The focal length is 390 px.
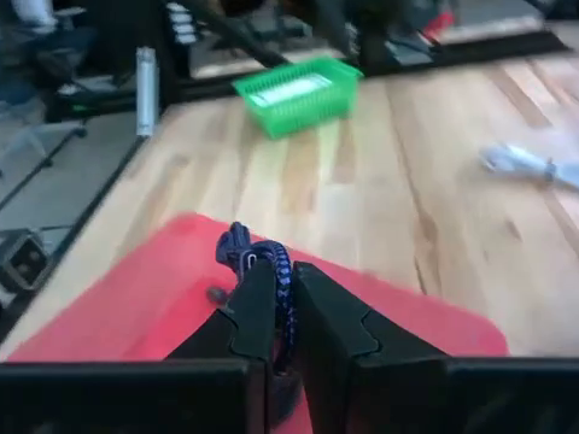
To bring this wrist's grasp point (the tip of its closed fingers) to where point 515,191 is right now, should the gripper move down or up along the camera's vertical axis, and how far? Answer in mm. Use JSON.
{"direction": "up", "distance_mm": 42}

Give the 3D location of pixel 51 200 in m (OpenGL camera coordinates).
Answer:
(-1.392, 0.095, -2.166)

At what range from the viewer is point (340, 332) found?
6.7cm

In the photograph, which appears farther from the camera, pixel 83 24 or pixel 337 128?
pixel 83 24

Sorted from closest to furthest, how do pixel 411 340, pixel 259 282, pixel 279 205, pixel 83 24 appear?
pixel 411 340 → pixel 259 282 → pixel 279 205 → pixel 83 24

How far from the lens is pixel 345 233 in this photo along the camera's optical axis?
1.258 ft

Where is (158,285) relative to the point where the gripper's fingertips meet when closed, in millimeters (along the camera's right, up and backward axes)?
(-113, -41, -221)

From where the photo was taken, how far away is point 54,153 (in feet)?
8.79

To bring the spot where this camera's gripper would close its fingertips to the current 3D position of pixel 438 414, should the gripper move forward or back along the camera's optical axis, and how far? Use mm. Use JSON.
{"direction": "back", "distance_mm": 72}

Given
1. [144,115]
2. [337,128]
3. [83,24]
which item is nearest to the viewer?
[337,128]

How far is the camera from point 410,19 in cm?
61.0

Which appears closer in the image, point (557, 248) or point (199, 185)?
point (557, 248)

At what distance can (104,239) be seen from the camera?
429mm

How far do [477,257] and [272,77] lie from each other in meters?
0.40

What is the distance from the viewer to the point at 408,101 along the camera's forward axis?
1.869 ft

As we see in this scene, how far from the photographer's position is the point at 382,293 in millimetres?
247

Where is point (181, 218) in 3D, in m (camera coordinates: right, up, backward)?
(-0.093, -0.001, -0.332)

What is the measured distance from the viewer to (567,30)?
1.061 ft

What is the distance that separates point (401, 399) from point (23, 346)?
29.3cm

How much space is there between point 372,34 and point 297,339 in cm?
62.2

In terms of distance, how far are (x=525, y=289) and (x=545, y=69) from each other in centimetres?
41.7

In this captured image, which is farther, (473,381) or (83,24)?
(83,24)

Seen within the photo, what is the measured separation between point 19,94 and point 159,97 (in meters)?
2.34

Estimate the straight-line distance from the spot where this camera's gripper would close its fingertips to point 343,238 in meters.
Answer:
0.27

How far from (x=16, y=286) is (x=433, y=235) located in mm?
394

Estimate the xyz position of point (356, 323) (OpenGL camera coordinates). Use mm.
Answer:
(12, -19, -70)

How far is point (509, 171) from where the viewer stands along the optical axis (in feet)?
1.35
